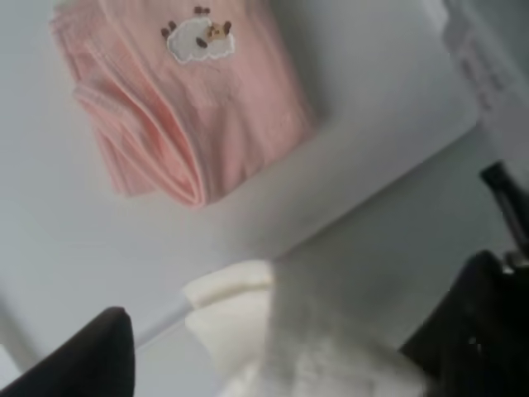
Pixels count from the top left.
What's the sideways correction so the jaws line up with the pink towel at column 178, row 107 in cm? Left by 5.0 centimetres.
What's the camera depth reading for the pink towel in cm? 26.2 centimetres.
In the end effector's frame, what's the up/down move from the current aim to the pink towel in cm? Up by 1.8 centimetres.
